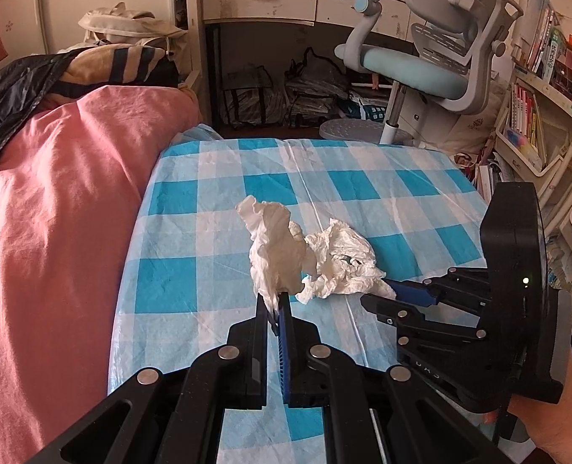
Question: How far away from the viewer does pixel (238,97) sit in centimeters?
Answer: 113.5 cm

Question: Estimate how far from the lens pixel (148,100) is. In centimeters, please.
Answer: 37.1 cm

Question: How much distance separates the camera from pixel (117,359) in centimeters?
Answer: 15.6 cm

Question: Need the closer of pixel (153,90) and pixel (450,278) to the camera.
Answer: pixel (450,278)

